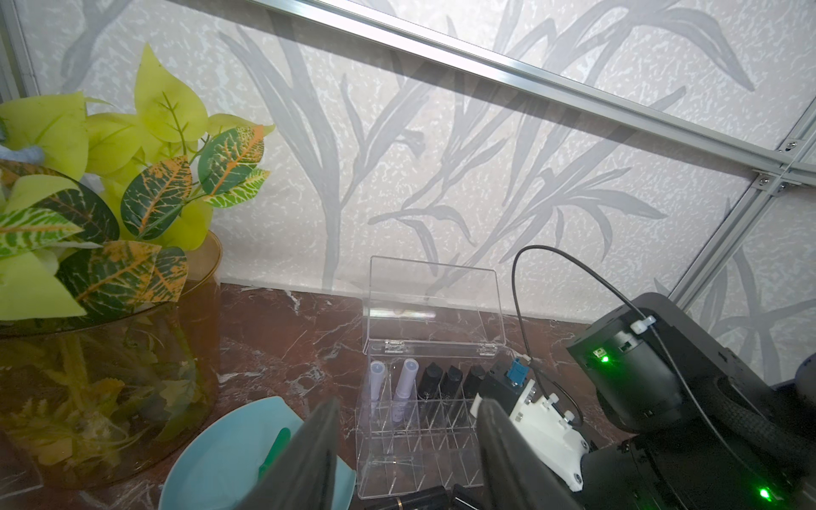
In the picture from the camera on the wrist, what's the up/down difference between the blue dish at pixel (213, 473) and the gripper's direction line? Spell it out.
down: nineteen centimetres

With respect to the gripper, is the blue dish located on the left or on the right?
left

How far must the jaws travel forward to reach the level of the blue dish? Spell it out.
eight centimetres

